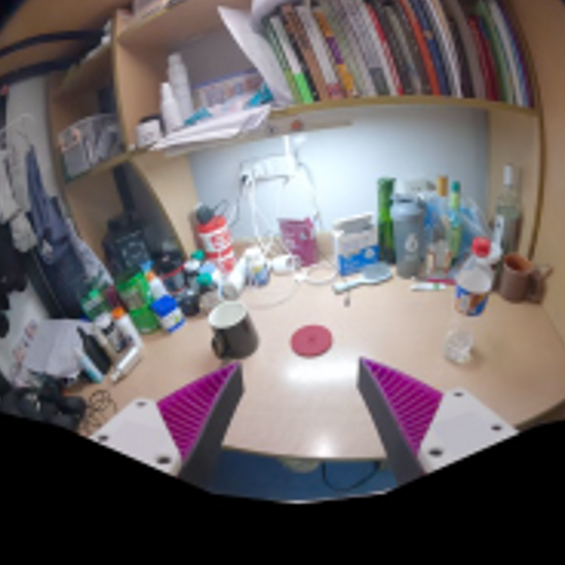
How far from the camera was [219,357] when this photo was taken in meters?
0.56

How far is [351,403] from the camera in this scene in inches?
17.25

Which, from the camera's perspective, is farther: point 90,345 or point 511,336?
point 90,345

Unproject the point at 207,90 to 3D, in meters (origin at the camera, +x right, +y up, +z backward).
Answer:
(-0.256, 0.607, -0.674)

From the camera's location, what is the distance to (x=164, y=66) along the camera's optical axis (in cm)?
56.4

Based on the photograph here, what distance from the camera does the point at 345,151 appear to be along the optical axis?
32.03 inches

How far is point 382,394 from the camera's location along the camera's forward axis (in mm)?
106

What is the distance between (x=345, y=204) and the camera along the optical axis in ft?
3.02

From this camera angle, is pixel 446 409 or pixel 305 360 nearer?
pixel 446 409

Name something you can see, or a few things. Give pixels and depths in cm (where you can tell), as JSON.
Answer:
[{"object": "dark cup", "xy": [234, 330], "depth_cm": 54.6}, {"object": "wide pale desk", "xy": [308, 394], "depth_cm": 47.6}, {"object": "water bottle", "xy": [471, 299]}, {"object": "small red disc", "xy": [311, 339], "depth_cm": 59.0}]

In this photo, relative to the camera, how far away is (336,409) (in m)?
0.43

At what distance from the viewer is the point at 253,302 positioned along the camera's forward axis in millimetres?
759

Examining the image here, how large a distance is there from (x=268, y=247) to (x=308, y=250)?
20.2 cm

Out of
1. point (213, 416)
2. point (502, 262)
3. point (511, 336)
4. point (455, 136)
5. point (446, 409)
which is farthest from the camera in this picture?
point (455, 136)

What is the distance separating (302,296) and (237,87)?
0.67m

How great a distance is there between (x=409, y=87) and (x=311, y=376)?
0.66 m

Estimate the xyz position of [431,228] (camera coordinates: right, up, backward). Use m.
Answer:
(0.408, 0.142, -0.645)

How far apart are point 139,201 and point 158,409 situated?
44.67 inches
